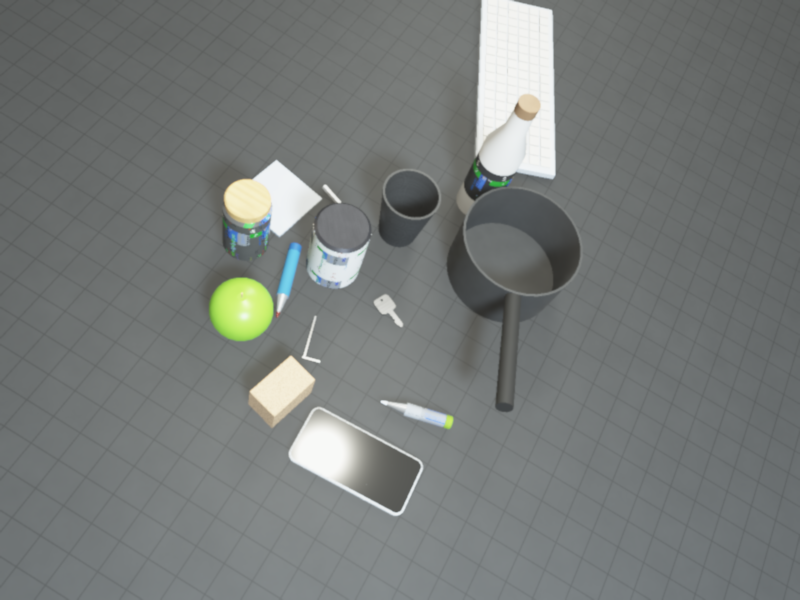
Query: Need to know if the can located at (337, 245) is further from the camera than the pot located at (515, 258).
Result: No.
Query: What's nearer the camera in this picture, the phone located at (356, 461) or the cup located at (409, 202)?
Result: The phone.
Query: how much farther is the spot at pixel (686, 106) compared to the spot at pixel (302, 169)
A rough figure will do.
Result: 22 centimetres.
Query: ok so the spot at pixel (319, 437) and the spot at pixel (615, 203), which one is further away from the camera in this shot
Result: The spot at pixel (615, 203).
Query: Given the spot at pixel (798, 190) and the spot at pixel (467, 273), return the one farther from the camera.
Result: The spot at pixel (798, 190).
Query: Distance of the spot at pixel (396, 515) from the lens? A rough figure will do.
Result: 92 centimetres.
